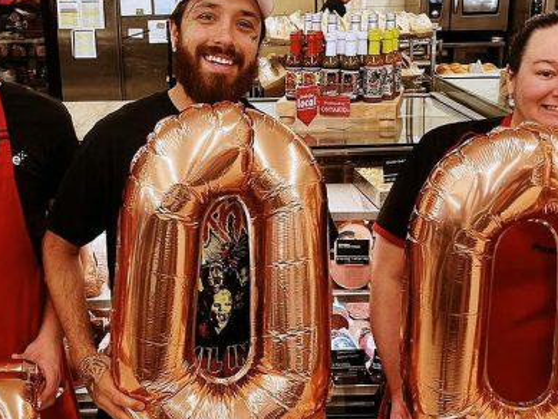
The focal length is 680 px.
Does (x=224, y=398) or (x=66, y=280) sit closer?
(x=224, y=398)

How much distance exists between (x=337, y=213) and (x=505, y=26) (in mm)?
5188

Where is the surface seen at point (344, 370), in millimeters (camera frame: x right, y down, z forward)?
(176, 440, 1909)

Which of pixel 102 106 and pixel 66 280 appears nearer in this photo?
pixel 66 280

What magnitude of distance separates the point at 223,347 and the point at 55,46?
5777mm

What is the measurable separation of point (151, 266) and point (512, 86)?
871 millimetres

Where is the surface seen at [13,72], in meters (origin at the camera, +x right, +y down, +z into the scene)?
(-2.58, -1.33, 6.31)

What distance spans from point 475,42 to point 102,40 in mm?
3466

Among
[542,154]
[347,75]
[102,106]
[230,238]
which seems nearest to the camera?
[542,154]

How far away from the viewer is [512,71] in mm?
1436

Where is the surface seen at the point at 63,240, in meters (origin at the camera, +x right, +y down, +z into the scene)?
(-0.43, 0.06, 1.32)

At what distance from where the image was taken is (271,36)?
9.42 feet

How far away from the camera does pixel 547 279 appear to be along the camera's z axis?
50.0 inches

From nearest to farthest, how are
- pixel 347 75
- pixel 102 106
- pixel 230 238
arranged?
pixel 230 238 < pixel 347 75 < pixel 102 106

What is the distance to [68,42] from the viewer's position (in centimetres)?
613

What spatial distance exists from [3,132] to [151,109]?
0.31m

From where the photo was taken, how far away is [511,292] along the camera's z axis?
128 cm

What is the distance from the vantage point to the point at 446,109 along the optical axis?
2418 mm

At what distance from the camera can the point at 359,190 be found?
2071 millimetres

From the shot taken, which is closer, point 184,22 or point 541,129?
point 541,129

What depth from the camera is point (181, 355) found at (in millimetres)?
1023

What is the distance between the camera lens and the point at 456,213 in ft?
3.23

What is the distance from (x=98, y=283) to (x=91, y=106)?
1021 millimetres
